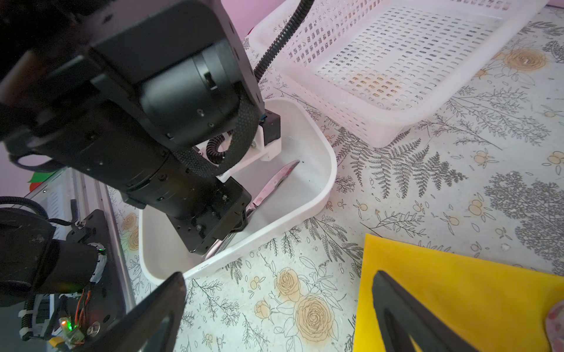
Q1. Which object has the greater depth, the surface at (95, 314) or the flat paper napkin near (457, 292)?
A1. The surface at (95, 314).

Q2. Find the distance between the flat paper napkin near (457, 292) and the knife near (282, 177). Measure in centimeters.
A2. 21.4 centimeters.

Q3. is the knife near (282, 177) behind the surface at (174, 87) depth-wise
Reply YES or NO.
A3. YES.

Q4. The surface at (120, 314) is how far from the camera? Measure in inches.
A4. 10.3 inches.

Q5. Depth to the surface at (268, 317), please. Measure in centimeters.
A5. 21.7 centimeters.

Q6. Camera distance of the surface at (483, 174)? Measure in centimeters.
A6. 22.0 centimeters.

